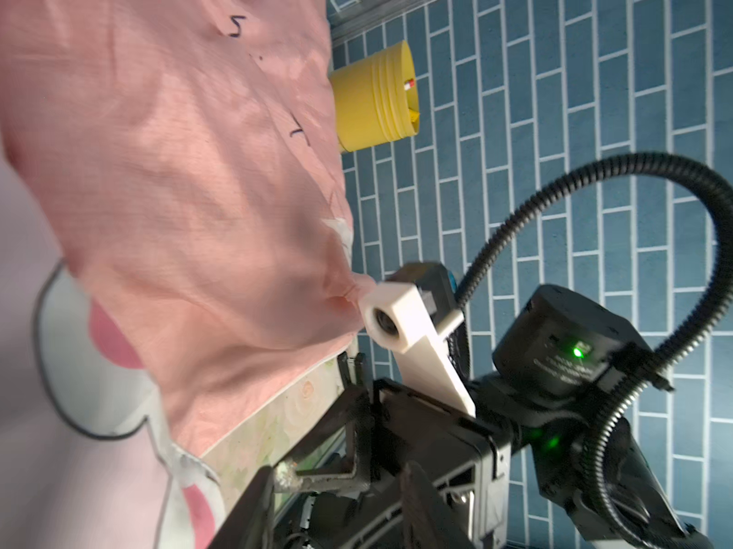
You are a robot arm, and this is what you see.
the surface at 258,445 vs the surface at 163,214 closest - the surface at 163,214
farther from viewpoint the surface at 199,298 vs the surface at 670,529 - the surface at 670,529
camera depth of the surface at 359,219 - 0.68 m
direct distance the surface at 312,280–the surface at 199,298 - 0.12 m
